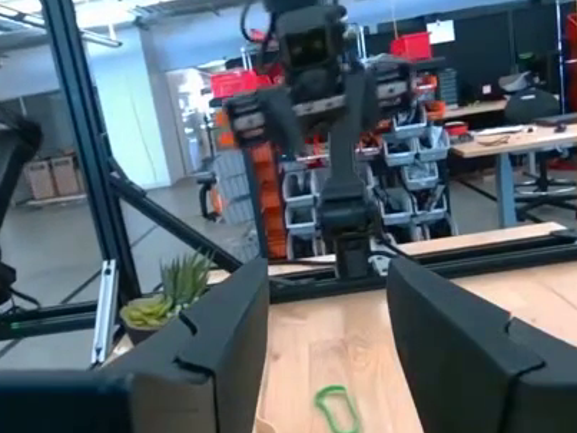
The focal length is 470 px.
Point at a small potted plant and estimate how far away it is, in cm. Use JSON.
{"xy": [151, 311], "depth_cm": 56.8}
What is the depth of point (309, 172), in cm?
221.8
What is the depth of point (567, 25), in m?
3.572
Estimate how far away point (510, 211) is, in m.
2.400
